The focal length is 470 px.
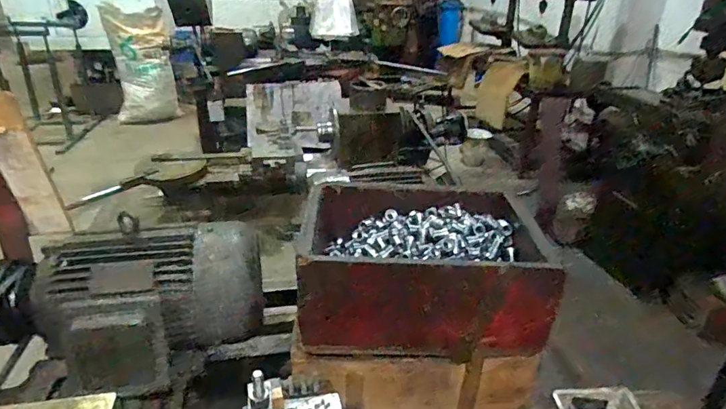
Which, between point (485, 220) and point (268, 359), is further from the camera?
point (268, 359)

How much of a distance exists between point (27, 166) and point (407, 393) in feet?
2.414

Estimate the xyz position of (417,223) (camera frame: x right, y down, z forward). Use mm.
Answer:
(91, 31, 784)

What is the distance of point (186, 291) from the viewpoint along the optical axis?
2.167 ft

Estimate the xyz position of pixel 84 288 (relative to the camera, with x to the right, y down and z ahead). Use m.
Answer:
(-0.381, 0.115, 0.648)

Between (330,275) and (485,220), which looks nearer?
(330,275)

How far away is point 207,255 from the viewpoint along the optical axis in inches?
27.29

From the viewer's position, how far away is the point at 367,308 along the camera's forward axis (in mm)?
638

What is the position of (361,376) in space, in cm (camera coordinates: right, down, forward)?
(-0.2, 25.0, 68.8)

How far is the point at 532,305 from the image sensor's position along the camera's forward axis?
0.626 meters

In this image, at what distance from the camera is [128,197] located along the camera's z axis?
1.444 m

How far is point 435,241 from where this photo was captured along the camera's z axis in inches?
28.38

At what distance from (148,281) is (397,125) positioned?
886 mm

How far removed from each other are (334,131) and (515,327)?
2.833 ft

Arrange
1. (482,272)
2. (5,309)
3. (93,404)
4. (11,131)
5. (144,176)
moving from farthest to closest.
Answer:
(144,176) → (11,131) → (5,309) → (482,272) → (93,404)

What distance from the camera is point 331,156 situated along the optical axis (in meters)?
1.435

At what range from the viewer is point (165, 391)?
660mm

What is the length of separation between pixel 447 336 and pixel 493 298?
0.281ft

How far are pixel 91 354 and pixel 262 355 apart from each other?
381 mm

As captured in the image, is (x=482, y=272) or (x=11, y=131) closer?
(x=482, y=272)

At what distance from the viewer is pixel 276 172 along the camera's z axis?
1230 millimetres

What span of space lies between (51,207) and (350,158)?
2.484 ft

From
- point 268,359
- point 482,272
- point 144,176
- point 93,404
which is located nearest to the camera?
point 93,404
